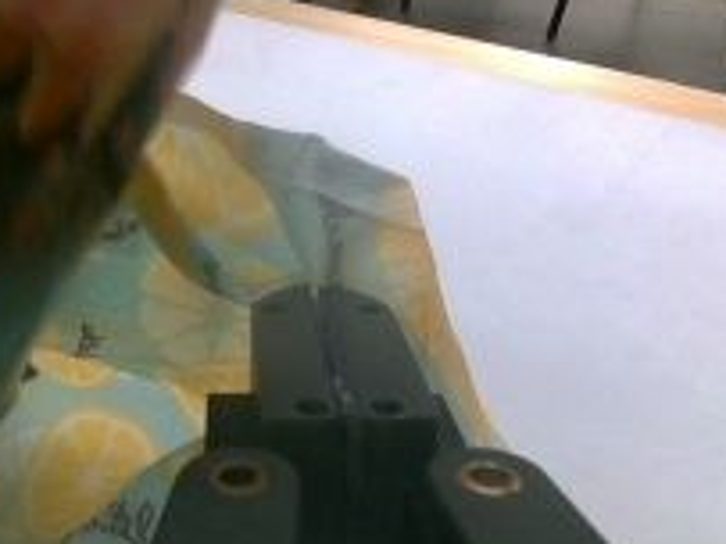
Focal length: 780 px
What is the depth value of the point at (438,198), in inches? Round it.
Answer: about 14in
Is the point at (702,30) at a shallower depth than the point at (641,284)? Reply YES or NO.
Answer: NO
What's the distance from my viewpoint to the point at (674,26), in inches? Round it.
Answer: about 74in
Work out how far the point at (237,481) is from the camera's viewpoint. Use inches. Round it.
Answer: about 3in
how far away is the point at (345,510) from the camera in this shot
Use inches. Round it.
Answer: about 3in
